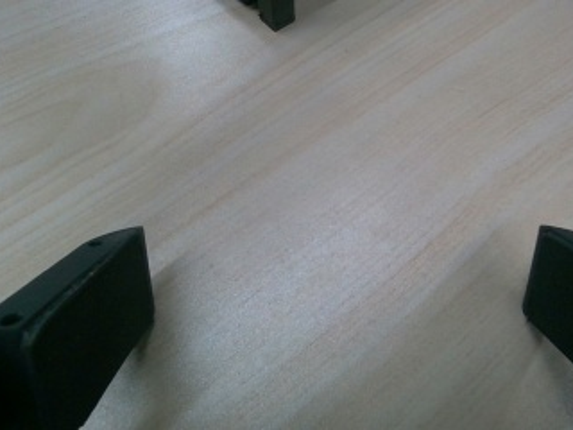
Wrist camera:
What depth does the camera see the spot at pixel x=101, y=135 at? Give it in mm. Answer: 177mm.
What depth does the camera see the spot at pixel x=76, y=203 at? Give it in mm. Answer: 161mm.
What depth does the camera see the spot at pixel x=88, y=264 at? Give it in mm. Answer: 82mm.
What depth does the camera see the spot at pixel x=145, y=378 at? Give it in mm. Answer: 107mm.
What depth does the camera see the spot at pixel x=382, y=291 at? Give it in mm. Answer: 140mm.
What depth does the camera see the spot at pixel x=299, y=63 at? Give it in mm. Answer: 193mm.
